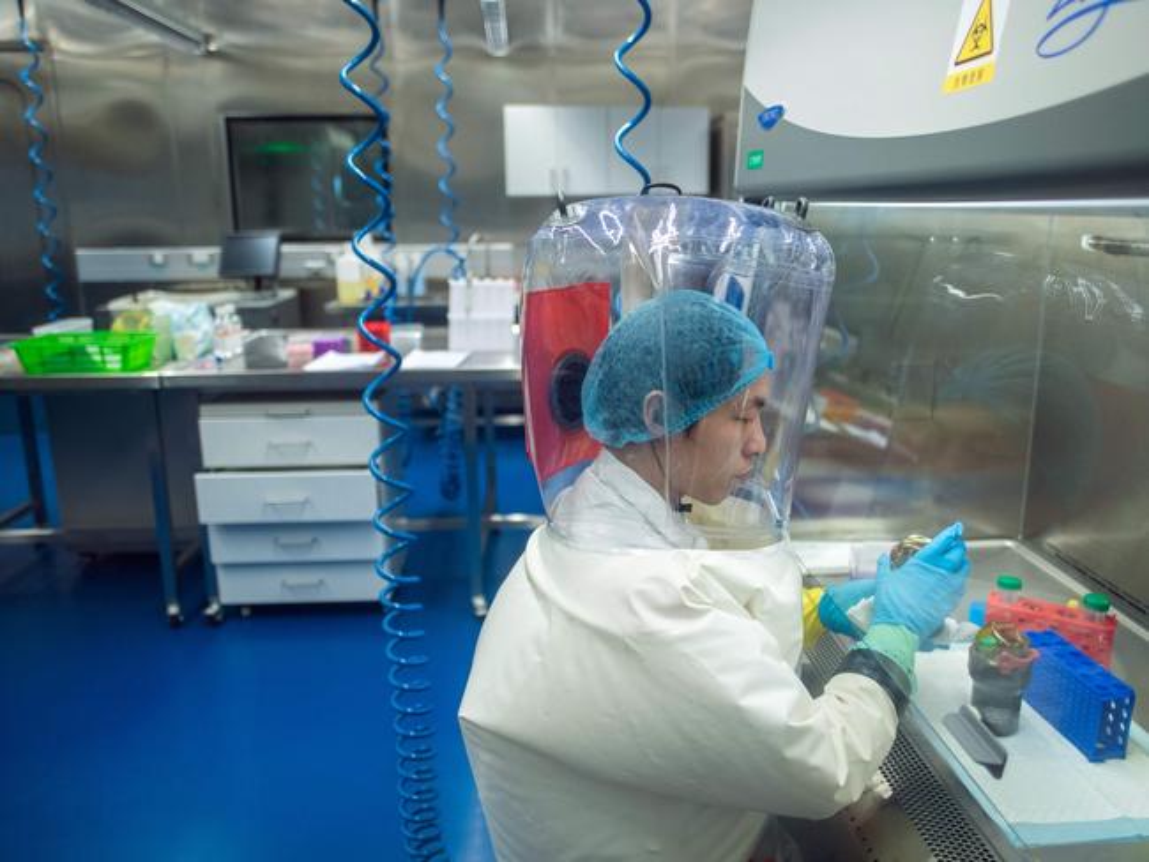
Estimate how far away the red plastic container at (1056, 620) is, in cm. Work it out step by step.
Opposite edges: (984, 615), (1114, 641)
Physical span ≈ 16.3 cm
Span in pixels = √((1114 − 984)² + (641 − 615)²) = 133 px
Focal length ≈ 850 px
Depth = focal length × physical span / span in pixels = 850 × 16.3 / 133 = 104.2 cm
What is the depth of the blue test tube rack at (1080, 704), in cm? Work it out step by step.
Opposite edges: (1025, 634), (1130, 731)
Physical span ≈ 14.8 cm
Span in pixels = √((1130 − 1025)² + (731 − 634)²) = 143 px
Depth = focal length × physical span / span in pixels = 850 × 14.8 / 143 = 88.0 cm
